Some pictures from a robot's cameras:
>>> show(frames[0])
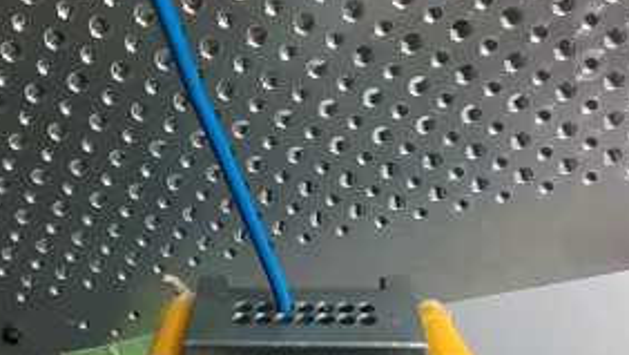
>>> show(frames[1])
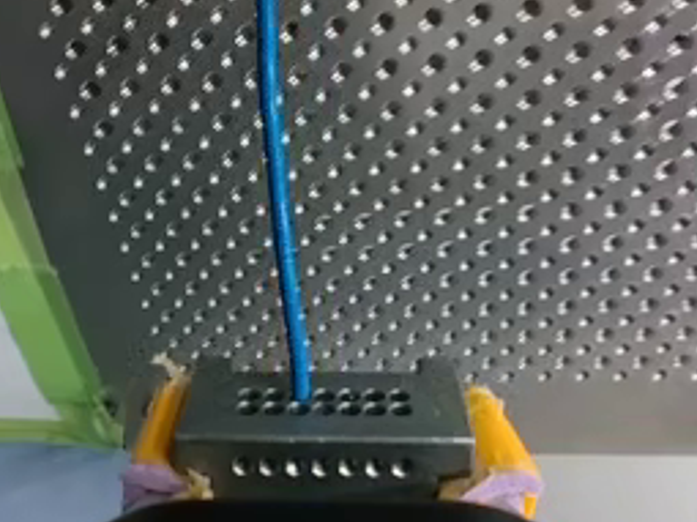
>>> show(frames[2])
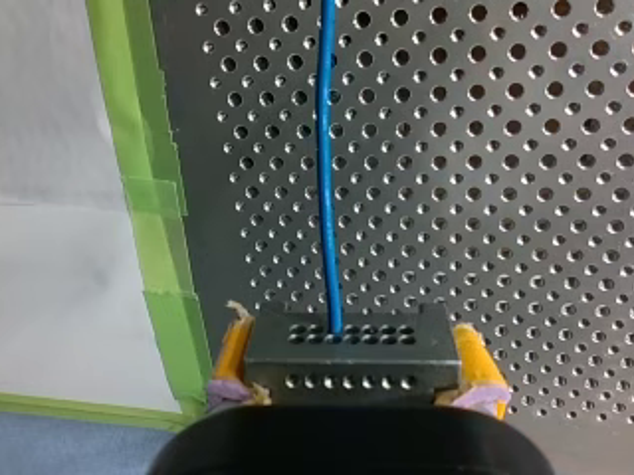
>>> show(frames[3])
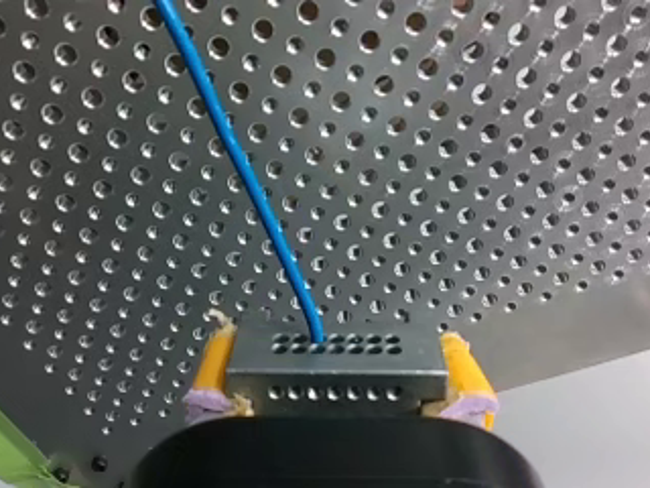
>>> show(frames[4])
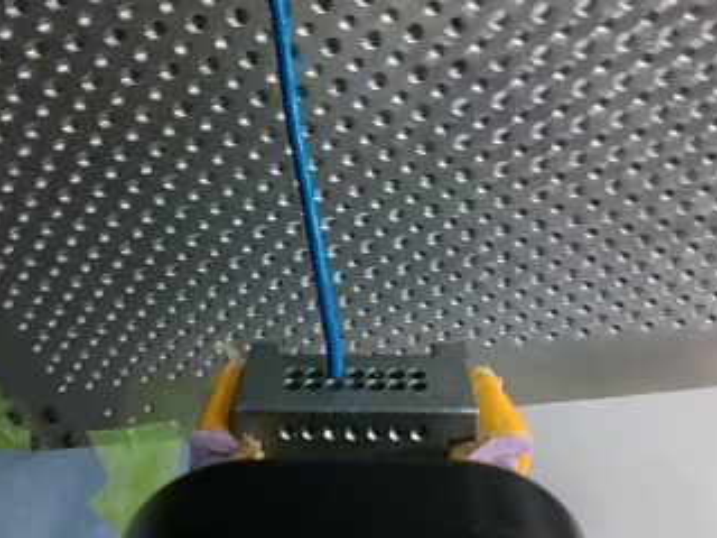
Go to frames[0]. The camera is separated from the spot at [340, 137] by 29.6cm.
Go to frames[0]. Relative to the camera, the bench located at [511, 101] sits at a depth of 28.7cm.
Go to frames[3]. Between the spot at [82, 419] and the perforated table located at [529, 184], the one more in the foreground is the perforated table located at [529, 184].
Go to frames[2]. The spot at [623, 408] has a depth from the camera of 38.7cm.
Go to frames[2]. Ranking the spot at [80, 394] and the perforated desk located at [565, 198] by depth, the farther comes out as the spot at [80, 394].
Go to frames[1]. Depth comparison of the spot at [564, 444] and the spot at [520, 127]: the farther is the spot at [564, 444].
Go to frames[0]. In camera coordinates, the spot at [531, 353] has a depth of 38.6cm.
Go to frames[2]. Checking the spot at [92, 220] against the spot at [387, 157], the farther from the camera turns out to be the spot at [92, 220].
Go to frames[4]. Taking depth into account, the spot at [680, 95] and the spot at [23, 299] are 38.5cm apart.
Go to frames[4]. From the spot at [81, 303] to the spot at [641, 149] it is 33.4cm.
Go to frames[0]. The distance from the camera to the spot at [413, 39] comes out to 27.1cm.
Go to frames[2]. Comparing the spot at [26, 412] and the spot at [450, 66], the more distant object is the spot at [26, 412].
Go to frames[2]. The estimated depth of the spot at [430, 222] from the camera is 35.6cm.
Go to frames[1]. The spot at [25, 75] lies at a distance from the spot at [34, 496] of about 36.1cm.
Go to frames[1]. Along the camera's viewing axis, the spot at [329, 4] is 34.0cm out.
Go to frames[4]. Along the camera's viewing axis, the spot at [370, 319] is 42.2cm out.
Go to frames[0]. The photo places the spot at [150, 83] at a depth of 28.7cm.
